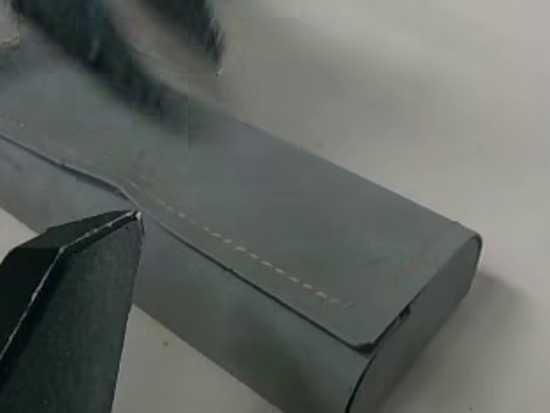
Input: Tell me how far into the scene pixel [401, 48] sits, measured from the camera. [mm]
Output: That's 268 millimetres.
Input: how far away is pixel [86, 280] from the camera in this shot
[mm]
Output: Depth: 86 millimetres.
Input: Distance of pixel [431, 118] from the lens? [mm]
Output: I'd say 230 millimetres.
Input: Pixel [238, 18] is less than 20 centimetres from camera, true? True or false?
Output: False
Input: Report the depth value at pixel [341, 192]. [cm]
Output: Its depth is about 15.5 centimetres.
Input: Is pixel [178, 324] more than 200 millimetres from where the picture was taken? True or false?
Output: False
